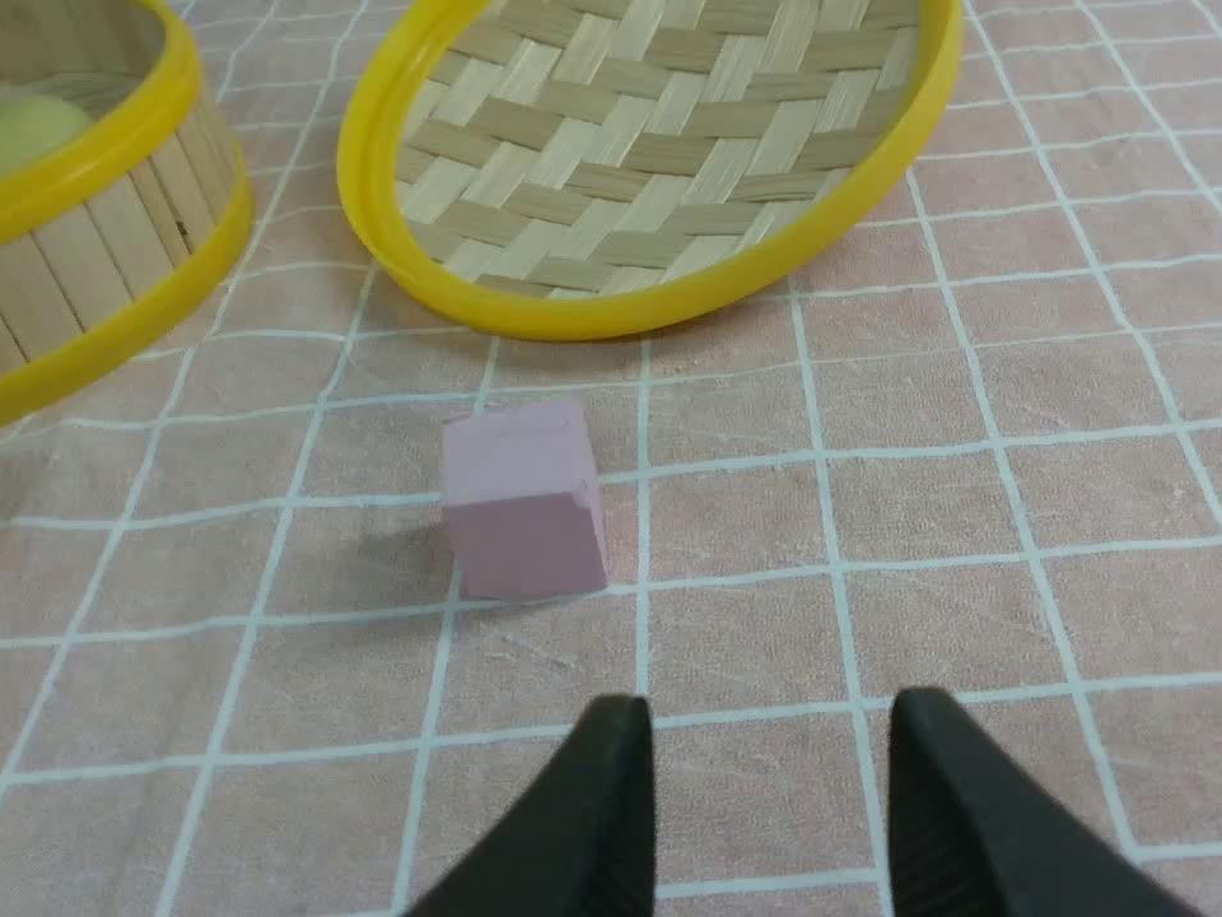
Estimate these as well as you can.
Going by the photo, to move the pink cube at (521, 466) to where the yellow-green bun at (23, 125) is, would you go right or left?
left
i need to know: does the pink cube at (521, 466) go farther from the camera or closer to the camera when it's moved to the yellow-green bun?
farther
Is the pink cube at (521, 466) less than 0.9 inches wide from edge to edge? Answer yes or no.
no
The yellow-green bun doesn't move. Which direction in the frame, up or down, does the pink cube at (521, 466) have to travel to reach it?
up
